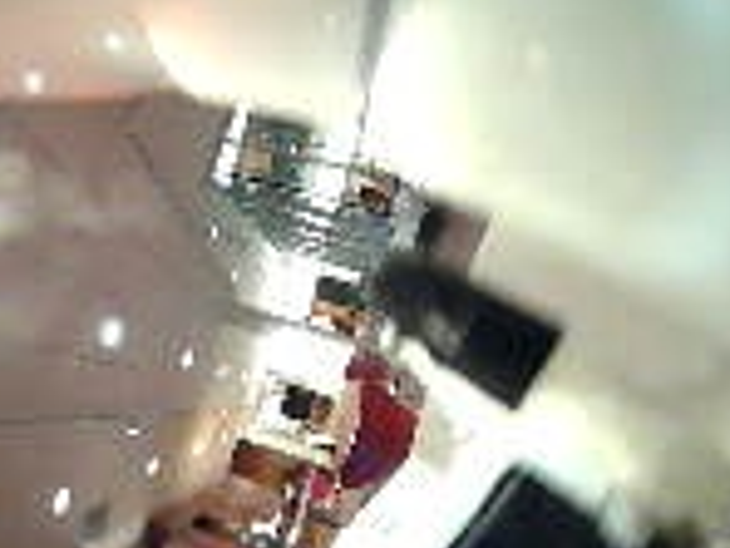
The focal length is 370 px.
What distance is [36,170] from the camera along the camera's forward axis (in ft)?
6.46

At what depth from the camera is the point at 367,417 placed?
5.034 ft

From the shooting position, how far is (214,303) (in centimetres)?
497.7

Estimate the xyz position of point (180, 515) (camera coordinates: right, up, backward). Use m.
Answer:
(-2.911, -3.891, -4.810)

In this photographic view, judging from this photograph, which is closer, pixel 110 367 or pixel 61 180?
pixel 61 180

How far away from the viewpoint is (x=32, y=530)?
201.8 centimetres

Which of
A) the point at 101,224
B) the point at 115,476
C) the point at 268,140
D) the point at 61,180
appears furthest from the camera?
the point at 268,140

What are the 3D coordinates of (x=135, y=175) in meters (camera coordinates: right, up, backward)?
(-2.049, 0.960, -3.009)

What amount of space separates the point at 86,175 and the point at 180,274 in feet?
5.90

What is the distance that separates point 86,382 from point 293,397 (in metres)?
3.59

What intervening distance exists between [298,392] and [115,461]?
10.289 feet

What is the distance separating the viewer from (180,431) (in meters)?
4.64

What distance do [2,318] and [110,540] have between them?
10.879ft

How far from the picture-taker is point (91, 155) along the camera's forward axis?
96.33 inches

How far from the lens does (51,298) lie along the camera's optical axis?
2.29 meters

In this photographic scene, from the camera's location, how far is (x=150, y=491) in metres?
4.01

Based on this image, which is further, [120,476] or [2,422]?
[120,476]

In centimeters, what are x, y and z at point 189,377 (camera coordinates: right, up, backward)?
(-239.1, -140.3, -466.6)

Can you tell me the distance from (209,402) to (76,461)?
277.1cm

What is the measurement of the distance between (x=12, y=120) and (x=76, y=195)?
80.7 centimetres

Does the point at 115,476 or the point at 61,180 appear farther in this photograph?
the point at 115,476

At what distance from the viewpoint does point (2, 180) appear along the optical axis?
1.70m

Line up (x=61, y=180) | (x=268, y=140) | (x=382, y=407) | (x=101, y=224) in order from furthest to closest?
(x=268, y=140)
(x=101, y=224)
(x=61, y=180)
(x=382, y=407)
